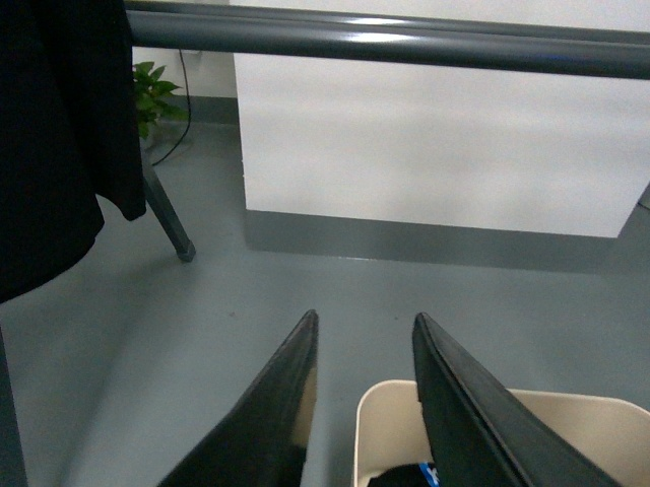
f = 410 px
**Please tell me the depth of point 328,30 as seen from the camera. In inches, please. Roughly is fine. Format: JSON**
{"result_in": 13}

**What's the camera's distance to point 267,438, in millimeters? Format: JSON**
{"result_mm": 61}

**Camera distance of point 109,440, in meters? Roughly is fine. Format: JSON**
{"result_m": 0.66}

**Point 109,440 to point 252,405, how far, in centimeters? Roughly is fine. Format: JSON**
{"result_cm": 74}

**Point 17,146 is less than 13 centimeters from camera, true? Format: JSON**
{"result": false}

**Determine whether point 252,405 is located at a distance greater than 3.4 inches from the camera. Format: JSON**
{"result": false}

